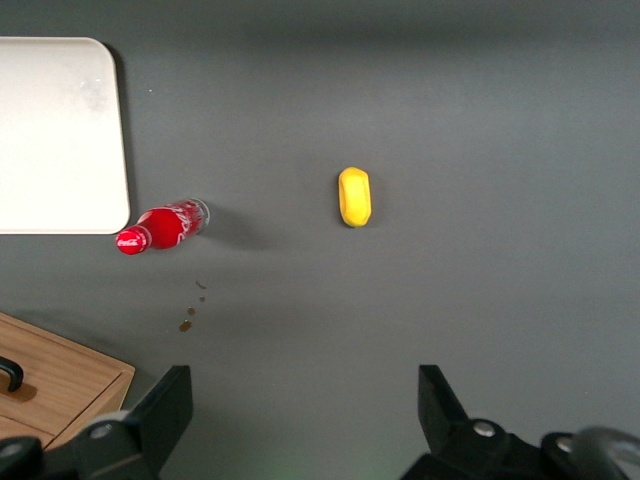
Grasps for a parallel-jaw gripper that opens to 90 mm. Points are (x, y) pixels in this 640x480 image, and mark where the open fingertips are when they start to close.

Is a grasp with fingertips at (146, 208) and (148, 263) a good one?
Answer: Yes

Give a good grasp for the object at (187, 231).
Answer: [[137, 213], [158, 254]]

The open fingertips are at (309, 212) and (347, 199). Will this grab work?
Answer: No

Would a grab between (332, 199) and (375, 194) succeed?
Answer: Yes

